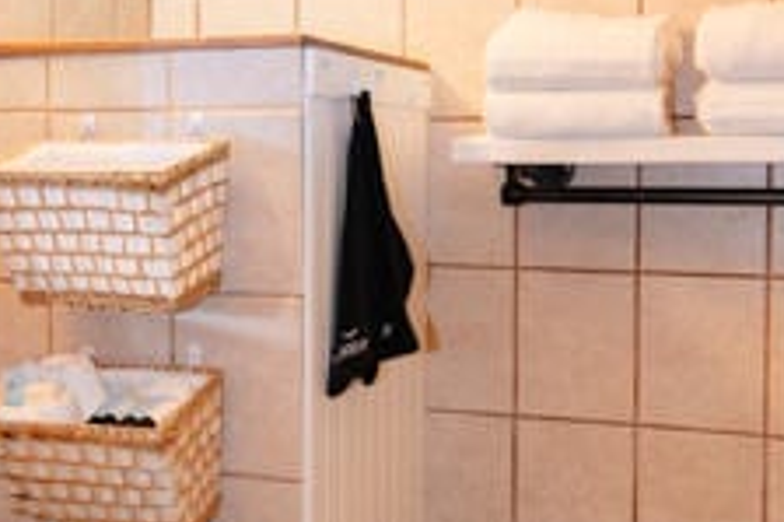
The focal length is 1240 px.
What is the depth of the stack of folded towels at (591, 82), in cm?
187.2
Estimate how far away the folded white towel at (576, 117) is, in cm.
187.7
